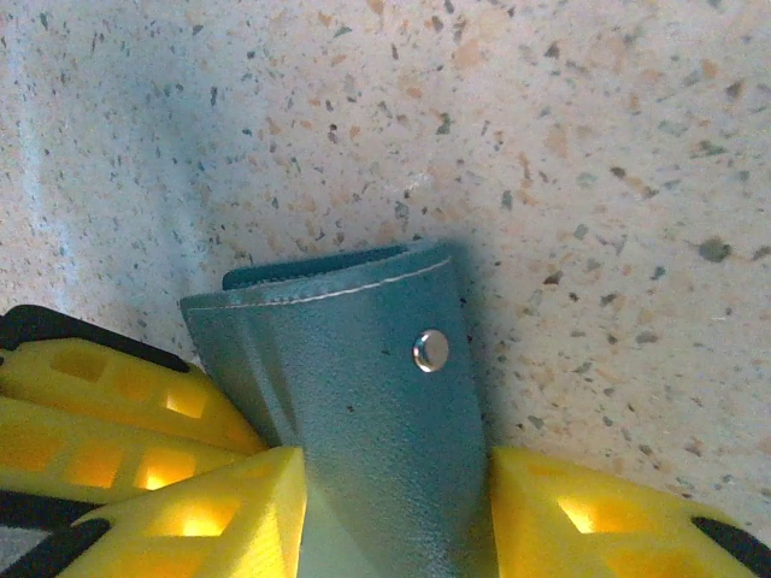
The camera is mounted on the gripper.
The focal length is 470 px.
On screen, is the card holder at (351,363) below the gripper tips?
no
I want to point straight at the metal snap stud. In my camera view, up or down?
up
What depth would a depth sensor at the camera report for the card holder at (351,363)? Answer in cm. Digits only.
8
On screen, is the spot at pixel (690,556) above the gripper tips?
no
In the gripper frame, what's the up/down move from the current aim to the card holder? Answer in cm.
3 up
